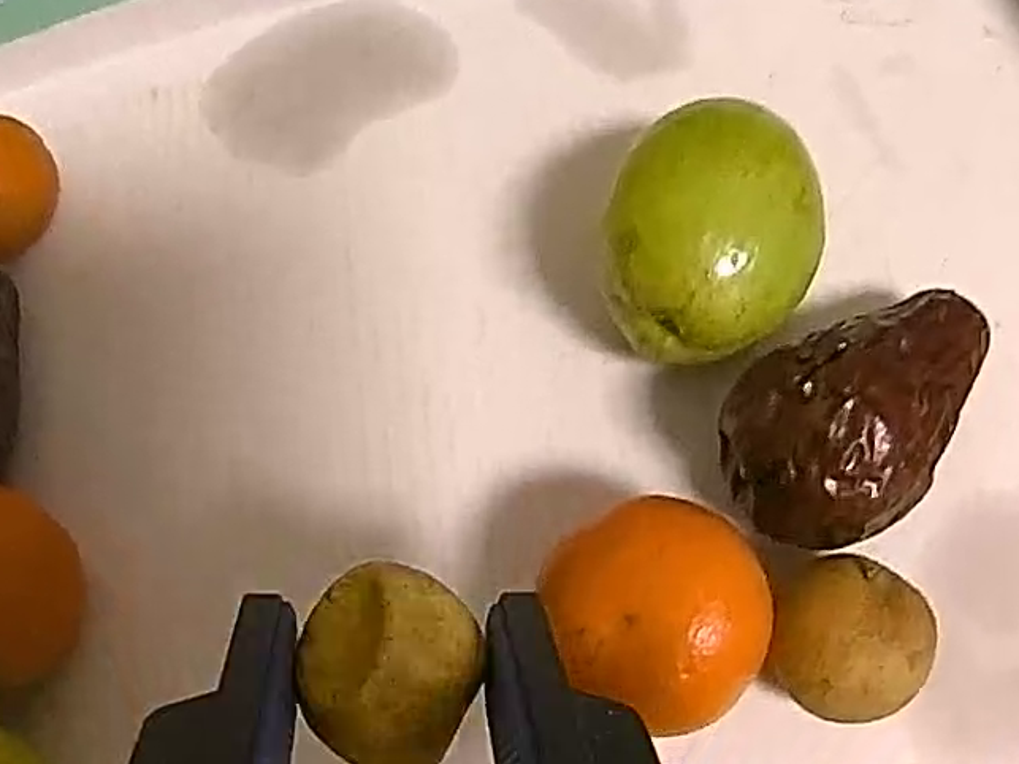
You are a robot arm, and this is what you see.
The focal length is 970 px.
**Question:** After rotating the frame by 180°, which direction from the green fruit located at (713, 232), right or left, would you look to find the yellow-brown kiwi-like fruit located at (389, 668)?
**Answer:** Right

**Question:** If the screen darkens row by row starting at the top, which of the green fruit located at (713, 232) or the avocado located at (853, 419) goes dark first?
**Answer:** The green fruit

**Question:** Scanning the image like a line of Arabic text, which would you come to first, the yellow-brown kiwi-like fruit located at (389, 668) or the green fruit located at (713, 232)?
**Answer:** The green fruit

